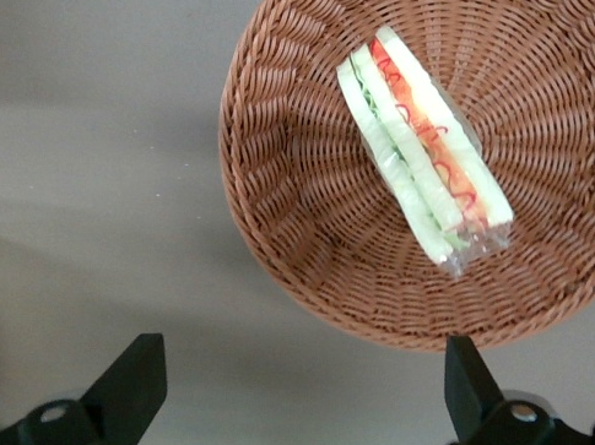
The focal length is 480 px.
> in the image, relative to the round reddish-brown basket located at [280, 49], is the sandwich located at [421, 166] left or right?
Right
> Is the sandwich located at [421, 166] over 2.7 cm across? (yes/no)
Yes
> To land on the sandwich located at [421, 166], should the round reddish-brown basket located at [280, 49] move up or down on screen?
Down
